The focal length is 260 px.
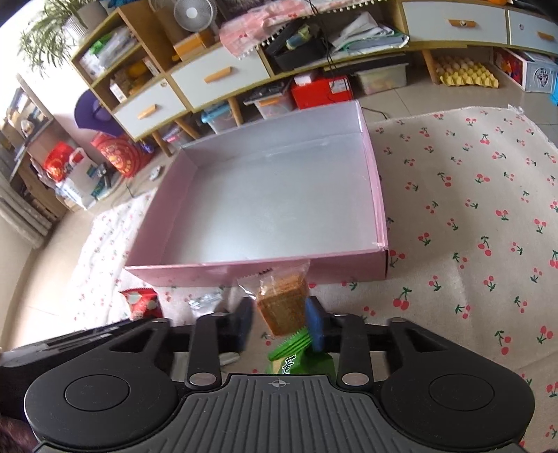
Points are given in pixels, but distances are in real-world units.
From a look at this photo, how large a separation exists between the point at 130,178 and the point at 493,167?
1593mm

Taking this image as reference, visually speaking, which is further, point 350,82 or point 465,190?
point 350,82

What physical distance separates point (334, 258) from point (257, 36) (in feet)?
2.934

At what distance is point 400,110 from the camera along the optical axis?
0.763m

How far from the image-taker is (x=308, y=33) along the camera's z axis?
66.0 cm

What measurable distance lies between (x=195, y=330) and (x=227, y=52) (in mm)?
986

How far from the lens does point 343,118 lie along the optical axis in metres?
0.273

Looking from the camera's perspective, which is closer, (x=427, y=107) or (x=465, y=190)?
(x=465, y=190)

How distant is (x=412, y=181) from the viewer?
0.221m

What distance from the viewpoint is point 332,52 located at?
724 millimetres

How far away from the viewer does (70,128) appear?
1260 millimetres

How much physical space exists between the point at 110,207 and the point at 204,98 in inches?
33.64

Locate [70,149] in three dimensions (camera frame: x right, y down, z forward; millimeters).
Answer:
(-1381, -601, 1224)

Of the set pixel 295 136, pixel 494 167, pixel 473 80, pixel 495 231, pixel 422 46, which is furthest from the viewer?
pixel 473 80

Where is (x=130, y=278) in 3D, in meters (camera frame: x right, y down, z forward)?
(-0.195, 0.050, 0.298)

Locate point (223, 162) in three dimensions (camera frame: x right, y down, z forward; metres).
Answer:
(-0.078, -0.107, 0.343)

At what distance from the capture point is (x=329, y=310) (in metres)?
0.188

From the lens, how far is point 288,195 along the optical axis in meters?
0.269

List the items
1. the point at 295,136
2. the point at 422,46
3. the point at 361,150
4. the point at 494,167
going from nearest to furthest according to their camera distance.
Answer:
the point at 494,167 < the point at 361,150 < the point at 295,136 < the point at 422,46

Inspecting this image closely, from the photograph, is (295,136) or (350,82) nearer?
(295,136)

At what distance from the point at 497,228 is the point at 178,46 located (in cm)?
107.6

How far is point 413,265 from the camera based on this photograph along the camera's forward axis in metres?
0.181

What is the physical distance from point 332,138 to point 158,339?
0.287 meters
